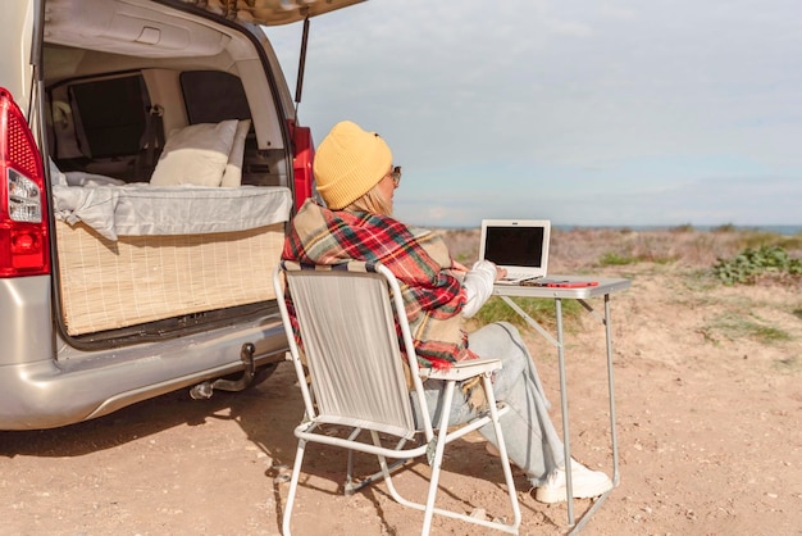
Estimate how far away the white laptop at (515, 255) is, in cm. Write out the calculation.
Edge pixels: (479, 252), (548, 252)
Physical size ≈ 28.4 cm
Apparent size = 548 − 479 = 69 px
Focal length ≈ 850 px
Distance from the camera = focal length × physical size / apparent size = 850 × 28.4 / 69 = 349.9 cm
